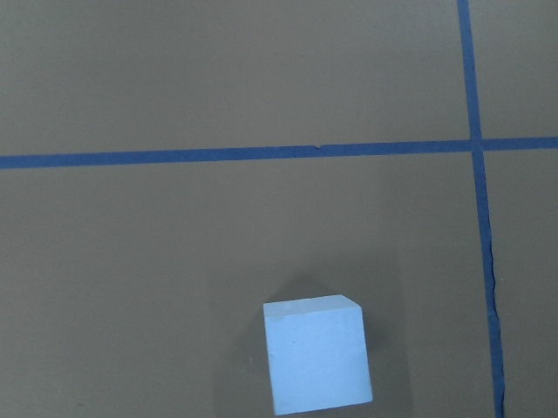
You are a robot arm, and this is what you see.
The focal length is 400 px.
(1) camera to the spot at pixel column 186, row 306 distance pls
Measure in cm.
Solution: approx. 31.1 cm
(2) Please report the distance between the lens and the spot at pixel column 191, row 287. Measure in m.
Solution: approx. 0.312 m
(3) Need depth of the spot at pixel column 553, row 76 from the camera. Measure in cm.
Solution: approx. 34.8 cm
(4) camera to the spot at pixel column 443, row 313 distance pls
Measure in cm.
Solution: approx. 32.4 cm
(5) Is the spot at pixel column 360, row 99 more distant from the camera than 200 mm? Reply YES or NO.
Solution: YES
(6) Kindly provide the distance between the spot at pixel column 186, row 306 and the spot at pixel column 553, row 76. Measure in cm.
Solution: approx. 36.5 cm
